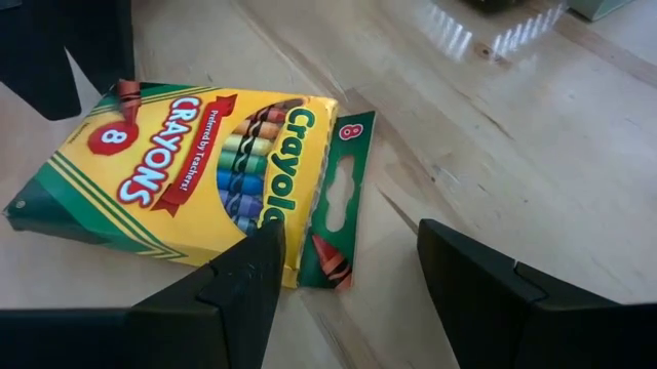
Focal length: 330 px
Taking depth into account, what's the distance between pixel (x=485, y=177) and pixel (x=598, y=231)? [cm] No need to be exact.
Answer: 4
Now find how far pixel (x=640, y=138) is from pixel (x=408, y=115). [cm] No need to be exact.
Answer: 8
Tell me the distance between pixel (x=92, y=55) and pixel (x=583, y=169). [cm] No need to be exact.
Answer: 20
